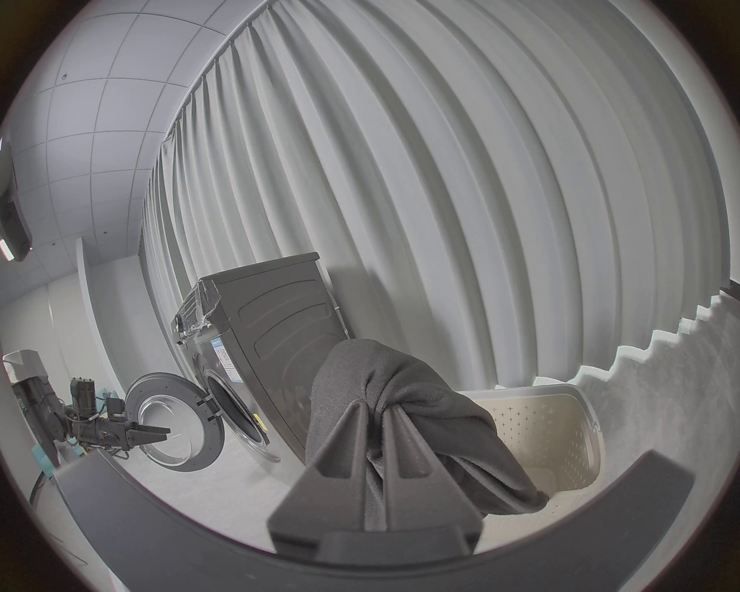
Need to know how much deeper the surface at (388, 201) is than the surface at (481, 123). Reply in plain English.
About 26.9cm.
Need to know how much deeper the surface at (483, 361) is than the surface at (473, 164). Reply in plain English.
About 19.2cm.
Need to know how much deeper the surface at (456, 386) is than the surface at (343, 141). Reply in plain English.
About 16.8cm.
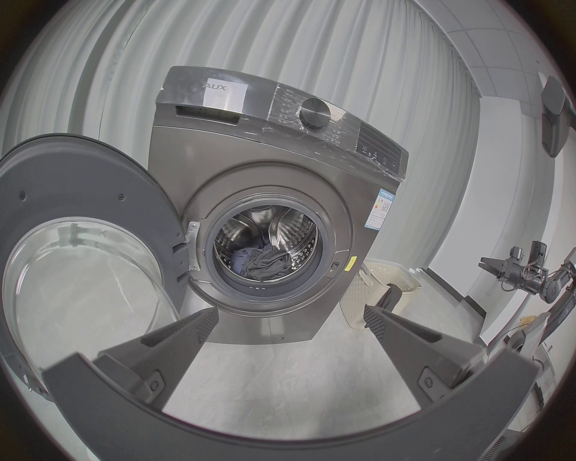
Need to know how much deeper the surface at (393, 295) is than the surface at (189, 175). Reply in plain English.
About 34.0cm.
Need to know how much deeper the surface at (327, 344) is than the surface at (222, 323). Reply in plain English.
About 19.8cm.
